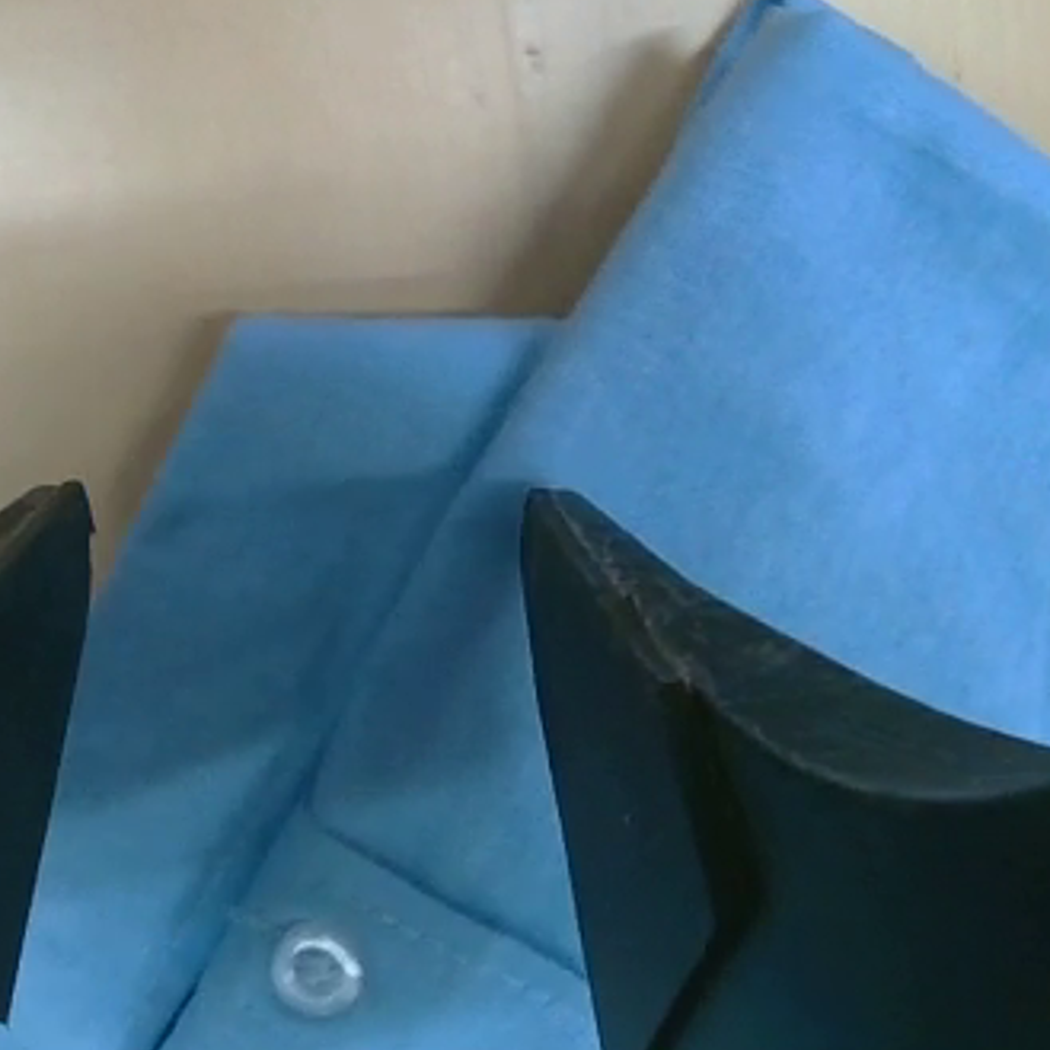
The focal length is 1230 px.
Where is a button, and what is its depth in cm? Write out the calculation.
Position in the image: (323, 968)
Edge pixels: (284, 1002), (343, 944)
Size in the image = √((343 − 284)² + (1002 − 944)²) = 83 px
Physical size ≈ 1.0 cm
Depth = focal length × physical size ÷ size in the image = 1230 × 1.0 ÷ 83 = 14.8 cm
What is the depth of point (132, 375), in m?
0.159
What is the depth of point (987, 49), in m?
0.164
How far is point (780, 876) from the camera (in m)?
0.068
